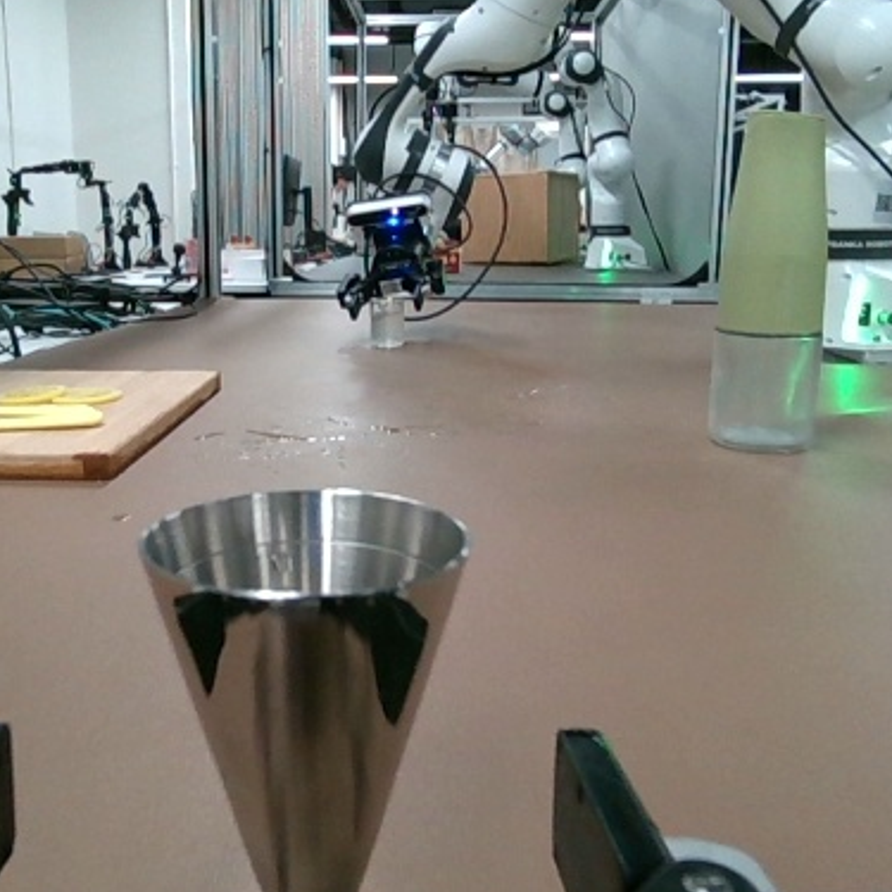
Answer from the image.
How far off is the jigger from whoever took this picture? around 0.114 m
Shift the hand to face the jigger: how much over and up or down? 0.005 m to the right, 0.041 m up
